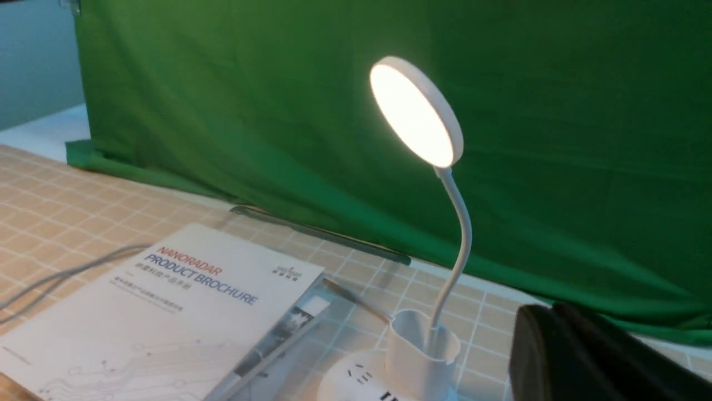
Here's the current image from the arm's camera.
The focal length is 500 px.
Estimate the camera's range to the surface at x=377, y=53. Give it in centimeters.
62.4 centimeters
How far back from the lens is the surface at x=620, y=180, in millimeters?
582 millimeters
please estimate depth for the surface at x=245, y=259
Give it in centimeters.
59.7 centimeters
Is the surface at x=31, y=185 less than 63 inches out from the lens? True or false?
true
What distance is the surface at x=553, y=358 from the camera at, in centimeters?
9.0 centimeters
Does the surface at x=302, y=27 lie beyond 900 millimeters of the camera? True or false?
false
